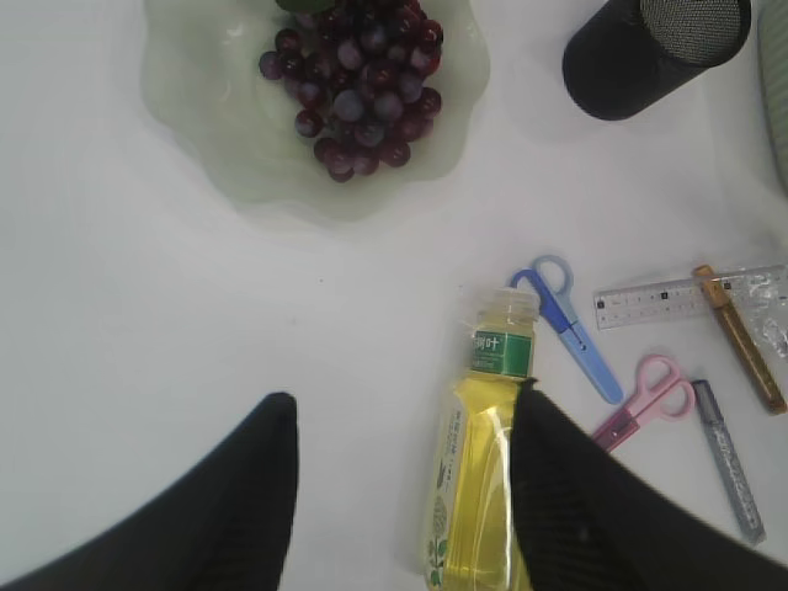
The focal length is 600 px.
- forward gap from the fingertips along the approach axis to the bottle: 190 millimeters
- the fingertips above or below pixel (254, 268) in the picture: below
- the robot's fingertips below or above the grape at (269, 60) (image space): below
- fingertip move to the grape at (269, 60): left 90 millimeters / up 60 millimeters / forward 337 millimeters
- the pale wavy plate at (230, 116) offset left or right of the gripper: left 117 millimeters
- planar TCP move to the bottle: right 44 millimeters / down 221 millimeters
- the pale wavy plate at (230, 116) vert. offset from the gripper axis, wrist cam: up 25 millimeters
